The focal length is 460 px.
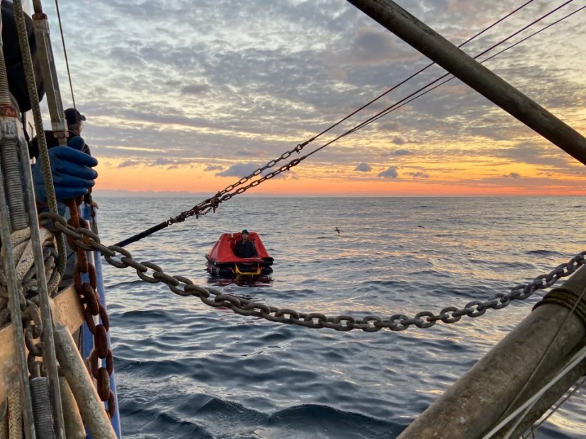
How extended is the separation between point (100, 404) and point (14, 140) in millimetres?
1039

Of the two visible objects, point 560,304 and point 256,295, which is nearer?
point 560,304

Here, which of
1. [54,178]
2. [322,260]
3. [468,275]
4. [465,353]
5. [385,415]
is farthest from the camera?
[322,260]

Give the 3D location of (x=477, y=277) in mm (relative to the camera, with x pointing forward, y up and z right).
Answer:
(20219, -2532, 7976)

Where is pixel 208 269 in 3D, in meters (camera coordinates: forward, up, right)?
(18.10, -1.99, -3.36)

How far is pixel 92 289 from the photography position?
88.6 inches

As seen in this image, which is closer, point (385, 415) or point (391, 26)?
point (391, 26)

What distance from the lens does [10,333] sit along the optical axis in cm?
155

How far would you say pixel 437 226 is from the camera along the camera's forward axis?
57601 mm

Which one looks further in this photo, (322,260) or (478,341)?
(322,260)

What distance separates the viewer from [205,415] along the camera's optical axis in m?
6.67

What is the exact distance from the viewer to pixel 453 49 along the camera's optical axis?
2889 mm

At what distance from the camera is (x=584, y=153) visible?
121 inches

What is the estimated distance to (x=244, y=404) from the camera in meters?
7.04

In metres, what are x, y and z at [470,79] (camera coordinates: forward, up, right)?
(2.91, 0.87, 1.10)

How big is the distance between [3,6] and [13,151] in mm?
2029

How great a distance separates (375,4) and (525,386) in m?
2.26

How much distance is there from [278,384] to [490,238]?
124ft

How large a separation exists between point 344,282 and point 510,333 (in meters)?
15.9

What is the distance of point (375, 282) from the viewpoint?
721 inches

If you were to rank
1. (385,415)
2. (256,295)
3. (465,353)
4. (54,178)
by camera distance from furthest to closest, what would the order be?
(256,295)
(465,353)
(385,415)
(54,178)

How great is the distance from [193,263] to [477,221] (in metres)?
56.8

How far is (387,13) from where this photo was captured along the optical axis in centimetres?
271
